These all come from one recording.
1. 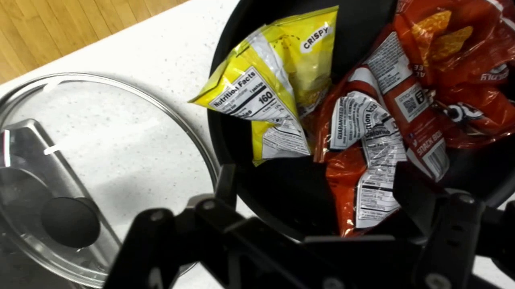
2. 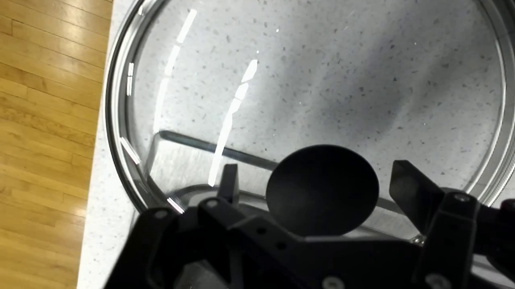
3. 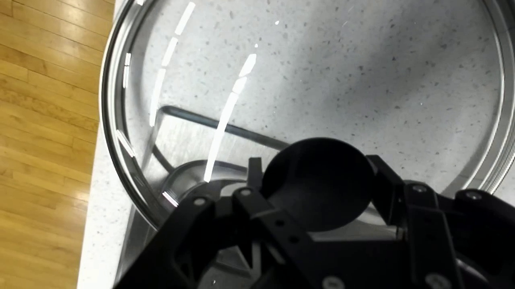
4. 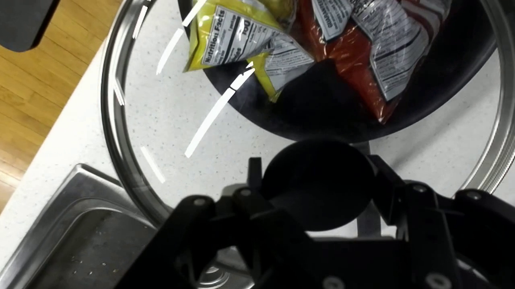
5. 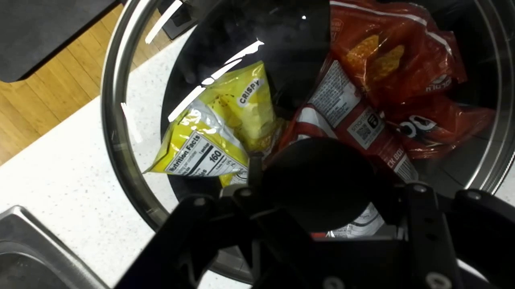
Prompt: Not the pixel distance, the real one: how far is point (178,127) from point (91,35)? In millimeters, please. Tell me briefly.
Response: Close to 1119 millimeters.

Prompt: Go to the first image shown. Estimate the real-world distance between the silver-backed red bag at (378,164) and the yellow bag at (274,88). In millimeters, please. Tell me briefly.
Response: Around 103 millimeters.

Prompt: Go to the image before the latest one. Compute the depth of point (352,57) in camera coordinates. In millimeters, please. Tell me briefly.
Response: Depth: 251 millimeters.

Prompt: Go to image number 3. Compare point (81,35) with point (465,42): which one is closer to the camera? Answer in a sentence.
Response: The closer one is point (465,42).

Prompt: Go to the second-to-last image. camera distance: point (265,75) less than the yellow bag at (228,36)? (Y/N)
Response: N.

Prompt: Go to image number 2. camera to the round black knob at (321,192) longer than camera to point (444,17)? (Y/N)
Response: N.

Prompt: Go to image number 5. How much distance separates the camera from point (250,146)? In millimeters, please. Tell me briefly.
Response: About 231 millimeters from the camera.

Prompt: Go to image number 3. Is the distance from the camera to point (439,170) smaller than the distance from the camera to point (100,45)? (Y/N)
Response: Y.

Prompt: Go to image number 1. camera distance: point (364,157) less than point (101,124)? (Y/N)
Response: Y.

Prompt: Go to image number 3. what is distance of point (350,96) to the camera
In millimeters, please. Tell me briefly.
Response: Depth: 212 millimeters.

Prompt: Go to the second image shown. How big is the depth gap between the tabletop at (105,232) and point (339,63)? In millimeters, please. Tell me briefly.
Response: Looks like 76 millimeters.

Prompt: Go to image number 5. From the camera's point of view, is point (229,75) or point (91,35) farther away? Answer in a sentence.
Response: Point (91,35) is the more distant one.

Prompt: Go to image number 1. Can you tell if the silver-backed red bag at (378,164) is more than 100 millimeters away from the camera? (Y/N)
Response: Y.

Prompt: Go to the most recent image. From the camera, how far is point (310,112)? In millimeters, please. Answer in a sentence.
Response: Point (310,112) sits about 223 millimeters away.

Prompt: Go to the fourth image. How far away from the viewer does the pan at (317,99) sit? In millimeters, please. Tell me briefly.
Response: 323 millimeters, roughly.

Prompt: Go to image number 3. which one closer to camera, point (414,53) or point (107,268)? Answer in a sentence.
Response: The closer one is point (414,53).

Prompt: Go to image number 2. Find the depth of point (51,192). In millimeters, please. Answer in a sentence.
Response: Point (51,192) sits about 1346 millimeters away.

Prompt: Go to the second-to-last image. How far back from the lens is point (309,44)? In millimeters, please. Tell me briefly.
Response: Estimated at 245 millimeters.

